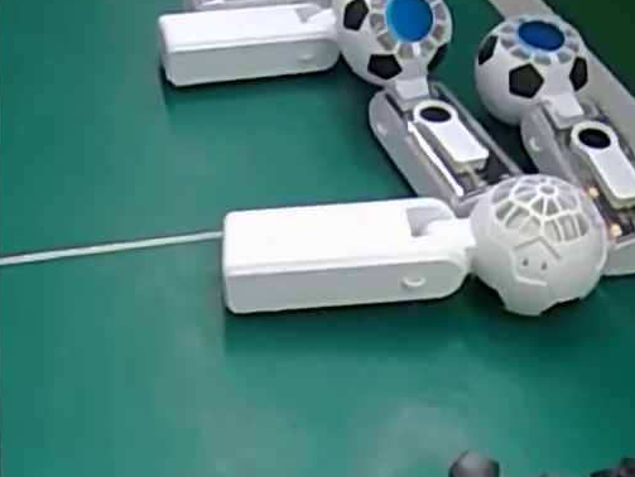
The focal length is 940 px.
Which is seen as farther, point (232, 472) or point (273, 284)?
point (273, 284)

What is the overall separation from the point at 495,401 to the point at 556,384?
33 millimetres

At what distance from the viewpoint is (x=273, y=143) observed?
23.05 inches

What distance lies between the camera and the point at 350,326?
0.42 meters

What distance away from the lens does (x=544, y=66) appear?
518 millimetres

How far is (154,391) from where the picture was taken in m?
0.40

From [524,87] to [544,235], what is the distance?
0.14m

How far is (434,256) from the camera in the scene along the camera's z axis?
16.10 inches

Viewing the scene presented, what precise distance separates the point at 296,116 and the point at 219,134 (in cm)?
4.9

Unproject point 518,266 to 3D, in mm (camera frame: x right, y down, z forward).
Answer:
(88, 12, 410)

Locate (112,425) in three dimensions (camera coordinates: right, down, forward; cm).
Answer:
(-8.4, 7.7, 38.5)

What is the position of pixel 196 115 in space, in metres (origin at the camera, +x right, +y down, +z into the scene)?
(-0.074, -0.076, 0.575)

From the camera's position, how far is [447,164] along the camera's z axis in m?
0.48

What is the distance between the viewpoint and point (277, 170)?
603 mm

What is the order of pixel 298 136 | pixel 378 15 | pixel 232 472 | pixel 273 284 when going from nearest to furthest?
pixel 232 472 → pixel 273 284 → pixel 378 15 → pixel 298 136

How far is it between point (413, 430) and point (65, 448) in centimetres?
14.1

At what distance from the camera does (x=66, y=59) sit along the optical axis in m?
1.11

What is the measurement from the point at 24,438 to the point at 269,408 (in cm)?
9.9

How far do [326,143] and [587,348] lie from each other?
0.22 m

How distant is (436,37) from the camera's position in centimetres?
51.9

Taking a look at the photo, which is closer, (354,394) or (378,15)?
(354,394)

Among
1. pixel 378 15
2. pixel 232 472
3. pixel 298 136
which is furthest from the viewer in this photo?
pixel 298 136
